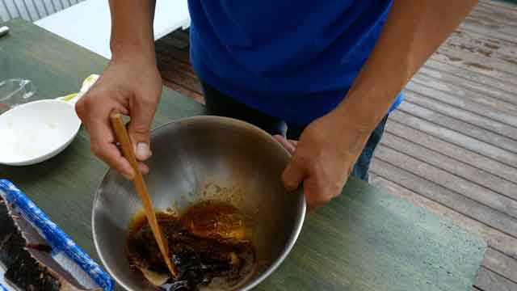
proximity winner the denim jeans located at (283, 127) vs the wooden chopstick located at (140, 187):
wooden chopstick
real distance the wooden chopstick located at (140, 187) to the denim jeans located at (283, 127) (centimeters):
35.0
